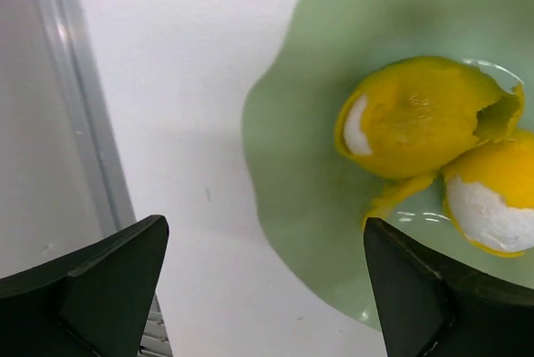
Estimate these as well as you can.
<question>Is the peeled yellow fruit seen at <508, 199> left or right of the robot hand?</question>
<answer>The peeled yellow fruit seen at <508, 199>? right.</answer>
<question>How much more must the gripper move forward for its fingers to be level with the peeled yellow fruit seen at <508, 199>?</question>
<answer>2.0 cm.</answer>
